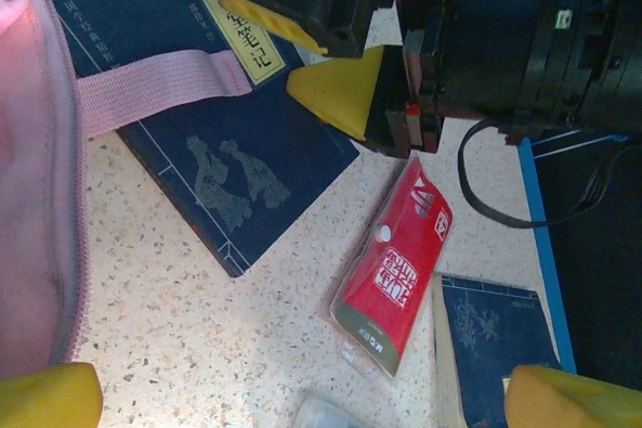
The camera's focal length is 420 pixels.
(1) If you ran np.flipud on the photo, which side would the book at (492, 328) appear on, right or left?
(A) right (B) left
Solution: A
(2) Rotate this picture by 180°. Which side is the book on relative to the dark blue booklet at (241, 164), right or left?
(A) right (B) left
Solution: B
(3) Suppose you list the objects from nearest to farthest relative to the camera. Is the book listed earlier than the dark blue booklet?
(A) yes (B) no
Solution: B
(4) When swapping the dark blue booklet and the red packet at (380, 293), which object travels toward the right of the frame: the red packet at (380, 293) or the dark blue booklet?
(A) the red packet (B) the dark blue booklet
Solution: B
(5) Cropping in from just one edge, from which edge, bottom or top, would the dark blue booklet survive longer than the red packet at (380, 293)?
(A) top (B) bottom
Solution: B
